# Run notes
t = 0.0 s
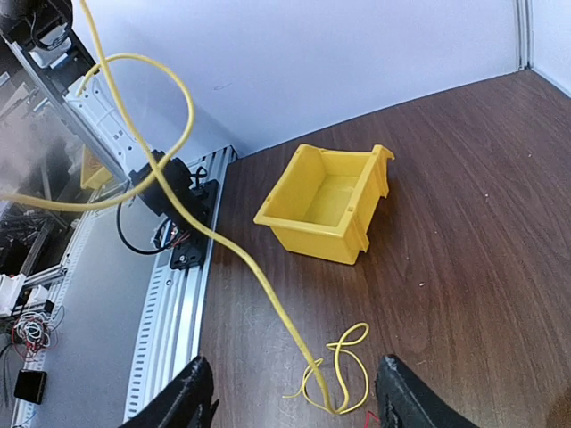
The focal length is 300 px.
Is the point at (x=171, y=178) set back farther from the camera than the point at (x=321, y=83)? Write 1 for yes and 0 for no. 0
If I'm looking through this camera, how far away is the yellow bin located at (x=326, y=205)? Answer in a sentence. I'd say 43 centimeters.
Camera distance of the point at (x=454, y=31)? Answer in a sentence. I'd estimate 47 centimeters.
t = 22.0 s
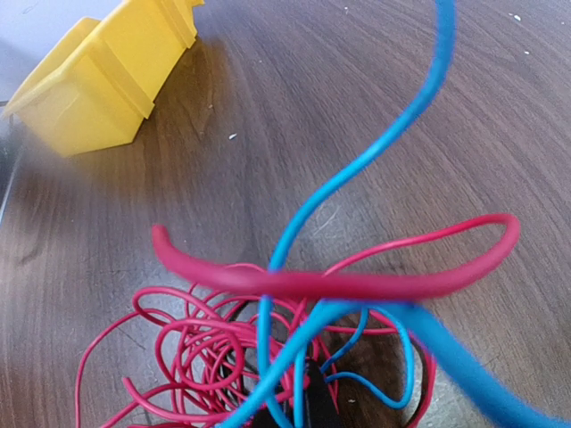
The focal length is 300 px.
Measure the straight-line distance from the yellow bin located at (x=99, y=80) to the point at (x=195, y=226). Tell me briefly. Straight line: 12 centimeters.
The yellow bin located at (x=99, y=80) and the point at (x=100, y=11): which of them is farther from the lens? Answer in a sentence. The point at (x=100, y=11) sits farther back.
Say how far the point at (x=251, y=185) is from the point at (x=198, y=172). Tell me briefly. Around 4 centimeters.
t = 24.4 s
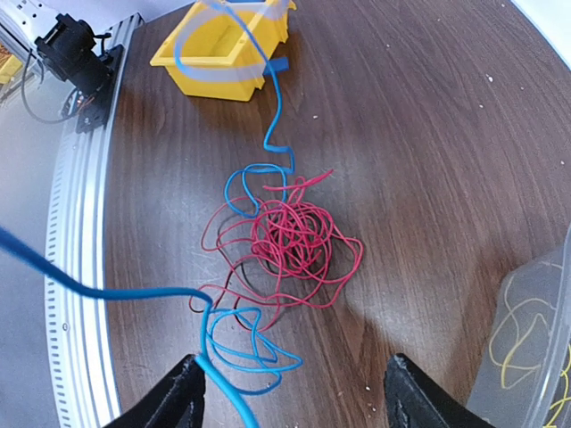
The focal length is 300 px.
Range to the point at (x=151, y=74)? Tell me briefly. Close to 41 centimeters.
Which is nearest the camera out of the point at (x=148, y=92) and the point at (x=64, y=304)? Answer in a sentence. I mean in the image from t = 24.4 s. It's the point at (x=64, y=304).
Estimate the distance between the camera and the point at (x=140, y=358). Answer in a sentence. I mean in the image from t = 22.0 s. The camera is 12 centimeters from the point at (x=140, y=358).
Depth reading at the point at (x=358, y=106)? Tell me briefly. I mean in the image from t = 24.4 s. Depth: 32 centimeters.
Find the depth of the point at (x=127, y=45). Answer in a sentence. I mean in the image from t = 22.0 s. The point at (x=127, y=45) sits about 17 centimeters away.
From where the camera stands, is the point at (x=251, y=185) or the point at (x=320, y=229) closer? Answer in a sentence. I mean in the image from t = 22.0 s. The point at (x=320, y=229) is closer.
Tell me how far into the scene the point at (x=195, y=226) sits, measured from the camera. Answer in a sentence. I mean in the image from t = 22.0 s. I'd estimate 14 centimeters.
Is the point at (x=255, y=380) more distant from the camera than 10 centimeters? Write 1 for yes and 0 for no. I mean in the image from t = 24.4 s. 1
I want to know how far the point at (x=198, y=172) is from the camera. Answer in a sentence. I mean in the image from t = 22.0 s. I'd say 16 centimeters.
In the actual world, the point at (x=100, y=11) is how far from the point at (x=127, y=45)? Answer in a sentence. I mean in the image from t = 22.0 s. My estimate is 35 centimeters.
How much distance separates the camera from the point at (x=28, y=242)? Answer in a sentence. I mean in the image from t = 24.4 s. It's roughly 36 centimeters from the lens.
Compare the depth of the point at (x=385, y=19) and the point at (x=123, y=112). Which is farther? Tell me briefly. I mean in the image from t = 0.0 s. the point at (x=385, y=19)
